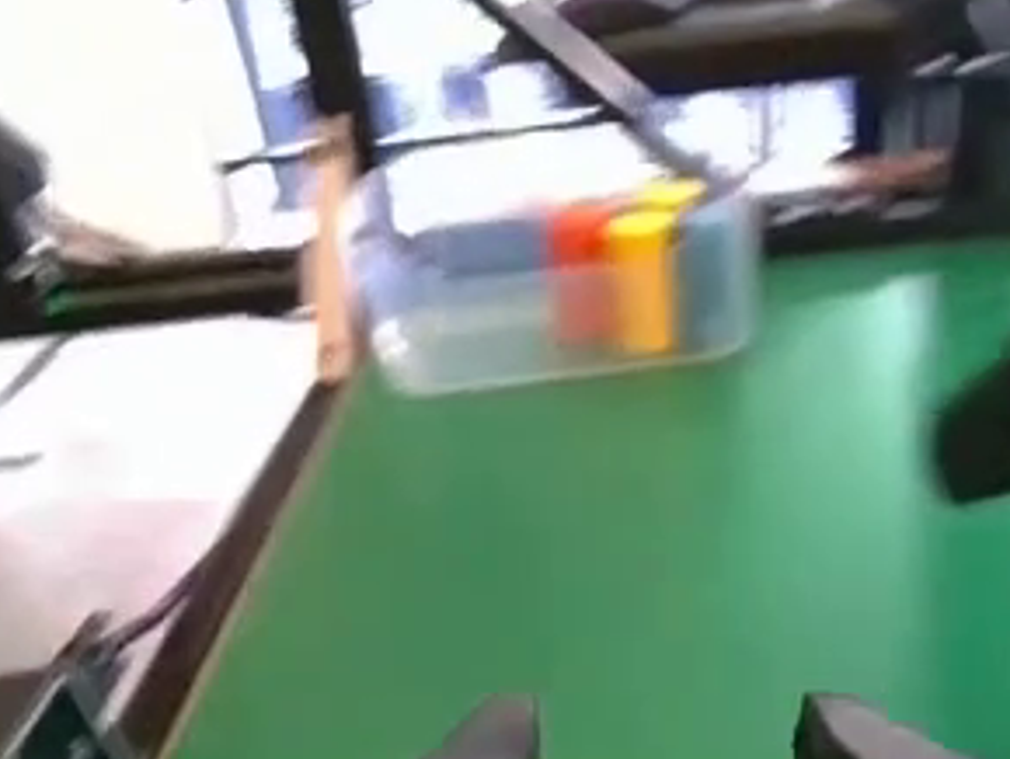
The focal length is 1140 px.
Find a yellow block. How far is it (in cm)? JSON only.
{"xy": [642, 228], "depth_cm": 52.6}
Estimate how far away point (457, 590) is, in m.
0.413
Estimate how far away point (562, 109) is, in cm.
62.5
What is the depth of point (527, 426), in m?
0.516
